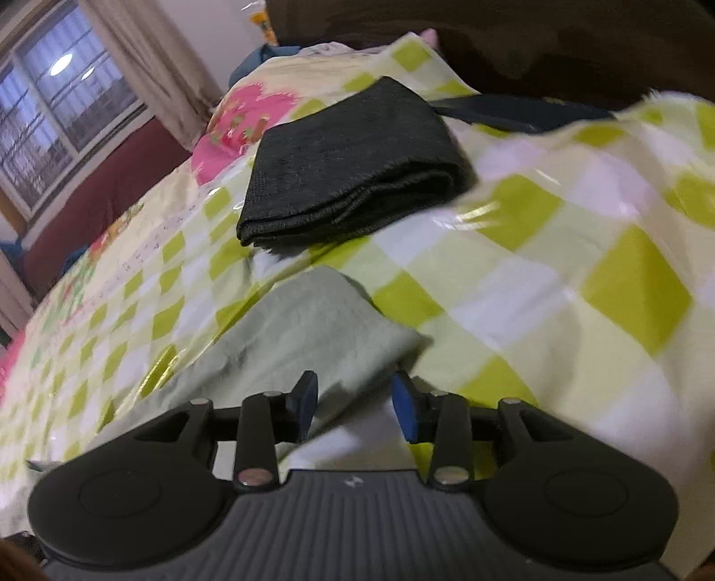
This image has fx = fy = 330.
Estimate how far from the lens the point at (133,325) is. (in cm) Just the number.
Answer:
39.3
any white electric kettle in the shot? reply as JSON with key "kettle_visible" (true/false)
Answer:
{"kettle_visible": false}
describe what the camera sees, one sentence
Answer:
A black two-fingered gripper is over a green-and-white checked cover, with a grey-green cloth near the fingers, a folded dark fabric item beyond it, and a window with curtains in the background.
Which has the larger distance to the camera, the folded dark grey garment located at (352,174) or the point at (594,278)?
Answer:
folded dark grey garment located at (352,174)
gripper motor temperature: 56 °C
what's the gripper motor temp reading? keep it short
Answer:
56 °C
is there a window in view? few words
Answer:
Yes, at the upper left.
